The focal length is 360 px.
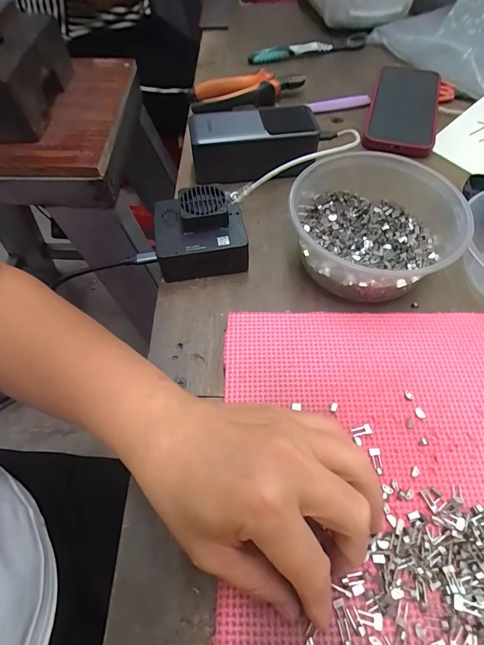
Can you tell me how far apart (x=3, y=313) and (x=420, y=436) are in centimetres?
30.1

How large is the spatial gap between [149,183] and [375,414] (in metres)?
0.701

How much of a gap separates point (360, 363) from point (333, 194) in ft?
0.537

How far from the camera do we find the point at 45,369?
23.9 centimetres

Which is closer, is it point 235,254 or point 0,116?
point 235,254

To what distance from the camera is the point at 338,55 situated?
1.834 ft

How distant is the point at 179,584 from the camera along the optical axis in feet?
0.678

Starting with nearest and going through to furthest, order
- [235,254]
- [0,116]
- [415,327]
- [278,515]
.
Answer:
[278,515] → [415,327] → [235,254] → [0,116]

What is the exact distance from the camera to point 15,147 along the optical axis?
18.97 inches

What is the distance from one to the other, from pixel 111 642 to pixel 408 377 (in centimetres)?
23.9

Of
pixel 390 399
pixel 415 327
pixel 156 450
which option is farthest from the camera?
pixel 415 327

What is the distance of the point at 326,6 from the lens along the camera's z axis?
1.798 feet

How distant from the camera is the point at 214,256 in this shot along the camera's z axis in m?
0.303

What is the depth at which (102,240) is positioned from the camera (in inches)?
23.12

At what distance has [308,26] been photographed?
27.33 inches

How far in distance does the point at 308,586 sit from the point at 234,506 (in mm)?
47

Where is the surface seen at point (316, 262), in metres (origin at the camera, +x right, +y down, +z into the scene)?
(0.062, -0.050, 0.297)

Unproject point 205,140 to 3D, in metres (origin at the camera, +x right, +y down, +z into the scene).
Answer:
(-0.035, -0.179, 0.353)

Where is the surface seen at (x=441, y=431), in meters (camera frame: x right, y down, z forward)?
(0.131, 0.072, 0.235)

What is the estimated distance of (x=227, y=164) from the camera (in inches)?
15.22

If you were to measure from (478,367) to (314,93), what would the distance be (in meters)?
0.448

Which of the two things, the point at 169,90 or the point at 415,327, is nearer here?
the point at 415,327
